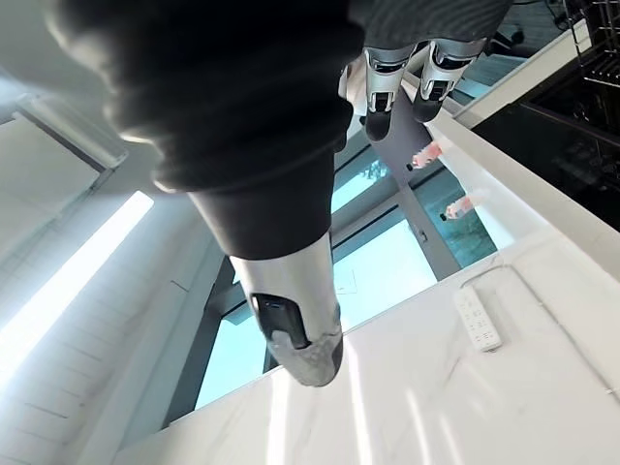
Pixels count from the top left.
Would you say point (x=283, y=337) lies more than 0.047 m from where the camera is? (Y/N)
Y
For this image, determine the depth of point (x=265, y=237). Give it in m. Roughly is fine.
0.07 m
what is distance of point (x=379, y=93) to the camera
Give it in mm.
180 mm
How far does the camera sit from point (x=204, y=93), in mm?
48 mm
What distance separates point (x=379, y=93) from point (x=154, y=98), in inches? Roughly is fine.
6 in
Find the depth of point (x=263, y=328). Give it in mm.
86 mm
